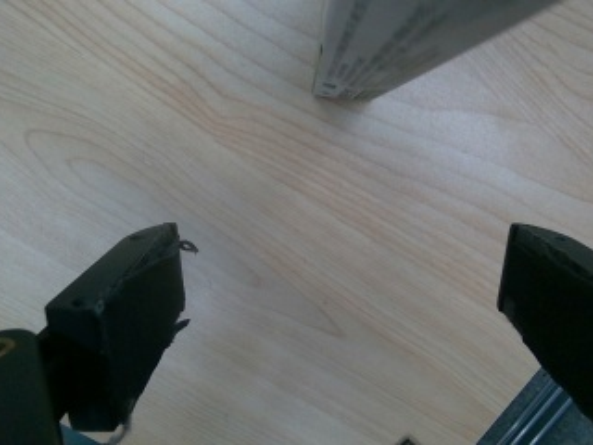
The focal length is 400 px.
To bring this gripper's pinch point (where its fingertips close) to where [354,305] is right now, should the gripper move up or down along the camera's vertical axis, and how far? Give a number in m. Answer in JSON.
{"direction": "down", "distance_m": 0.035}

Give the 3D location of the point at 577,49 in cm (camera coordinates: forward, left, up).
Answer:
(17.4, -12.5, 7.7)

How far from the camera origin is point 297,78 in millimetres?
177

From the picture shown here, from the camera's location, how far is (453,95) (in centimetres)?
17.8

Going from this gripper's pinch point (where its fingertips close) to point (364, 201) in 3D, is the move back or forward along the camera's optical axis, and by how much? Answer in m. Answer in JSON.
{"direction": "forward", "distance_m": 0.077}

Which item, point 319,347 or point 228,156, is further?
point 319,347

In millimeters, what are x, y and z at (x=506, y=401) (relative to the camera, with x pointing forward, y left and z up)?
(213, -114, -97)

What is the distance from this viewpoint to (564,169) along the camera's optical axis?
0.610ft

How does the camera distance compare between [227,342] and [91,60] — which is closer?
[91,60]

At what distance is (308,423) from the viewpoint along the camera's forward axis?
8.44 inches

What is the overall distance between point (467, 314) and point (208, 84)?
0.167m

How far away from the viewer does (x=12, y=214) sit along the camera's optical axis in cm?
19.0

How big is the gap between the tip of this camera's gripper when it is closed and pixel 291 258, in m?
0.085

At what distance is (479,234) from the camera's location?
0.192 meters

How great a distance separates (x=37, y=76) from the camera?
0.177 meters

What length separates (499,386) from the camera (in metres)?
0.211

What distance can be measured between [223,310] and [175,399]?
5.7cm

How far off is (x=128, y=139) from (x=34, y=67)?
4.9 centimetres

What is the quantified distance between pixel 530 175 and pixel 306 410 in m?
0.163

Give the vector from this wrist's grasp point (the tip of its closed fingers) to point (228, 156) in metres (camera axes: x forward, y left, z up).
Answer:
(0.072, 0.043, 0.036)

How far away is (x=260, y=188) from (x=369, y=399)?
0.125 meters

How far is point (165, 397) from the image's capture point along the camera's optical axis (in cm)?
21.0

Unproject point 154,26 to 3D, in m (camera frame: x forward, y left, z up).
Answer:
(0.172, 0.060, 0.083)

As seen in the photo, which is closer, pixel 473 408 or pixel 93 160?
pixel 93 160
